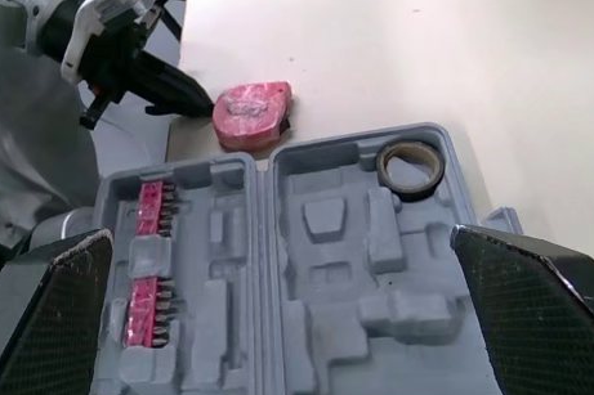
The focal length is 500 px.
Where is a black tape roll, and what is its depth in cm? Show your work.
Position in the image: (409, 151)
Edges: (376, 171), (443, 171)
Span in pixels = 443 − 376 = 67 px
Physical span ≈ 4.2 cm
Distance = focal length × physical span / span in pixels = 500 × 4.2 / 67 = 31.3 cm
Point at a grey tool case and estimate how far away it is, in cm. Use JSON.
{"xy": [325, 322], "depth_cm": 29.1}
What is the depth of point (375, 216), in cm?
31.1
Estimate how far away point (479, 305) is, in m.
0.093
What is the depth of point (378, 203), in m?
0.315
